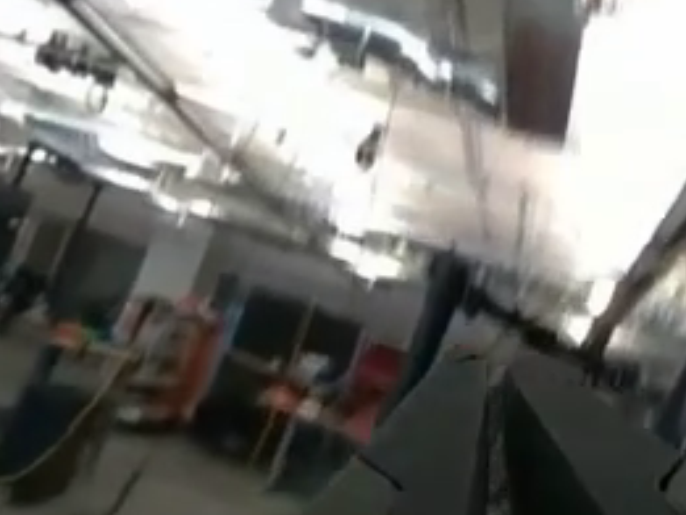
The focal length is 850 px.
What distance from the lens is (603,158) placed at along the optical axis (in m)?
4.425

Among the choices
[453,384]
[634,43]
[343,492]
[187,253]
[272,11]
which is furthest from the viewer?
[187,253]

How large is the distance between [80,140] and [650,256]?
3.393 m

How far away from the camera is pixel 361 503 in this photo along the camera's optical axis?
0.067 m

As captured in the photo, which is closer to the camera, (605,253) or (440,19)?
(440,19)

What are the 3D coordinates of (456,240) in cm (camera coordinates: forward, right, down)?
(526.6, 71.2, -10.7)

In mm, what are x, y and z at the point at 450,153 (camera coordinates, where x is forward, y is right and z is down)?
(4965, 642, -610)

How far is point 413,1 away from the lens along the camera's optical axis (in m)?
3.825

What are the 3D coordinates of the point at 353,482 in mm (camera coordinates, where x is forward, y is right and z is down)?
(71, 1, 19)

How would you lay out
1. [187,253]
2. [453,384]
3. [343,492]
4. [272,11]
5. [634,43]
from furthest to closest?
[187,253], [272,11], [634,43], [453,384], [343,492]

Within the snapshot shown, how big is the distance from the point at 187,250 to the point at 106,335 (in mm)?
668

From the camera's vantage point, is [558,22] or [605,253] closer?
[558,22]

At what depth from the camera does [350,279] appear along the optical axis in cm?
514.9

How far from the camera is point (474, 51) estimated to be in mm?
4045

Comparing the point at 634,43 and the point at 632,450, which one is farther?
the point at 634,43

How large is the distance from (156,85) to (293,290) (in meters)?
1.513

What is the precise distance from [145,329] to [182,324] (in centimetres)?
21.2

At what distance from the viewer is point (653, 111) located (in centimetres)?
386.0

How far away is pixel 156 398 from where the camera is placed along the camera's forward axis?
4997mm

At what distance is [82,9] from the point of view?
4.637 m

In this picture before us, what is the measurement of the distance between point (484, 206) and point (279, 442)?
1.856 meters

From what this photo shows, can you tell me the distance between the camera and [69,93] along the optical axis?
5.285m

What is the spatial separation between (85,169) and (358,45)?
6.343ft
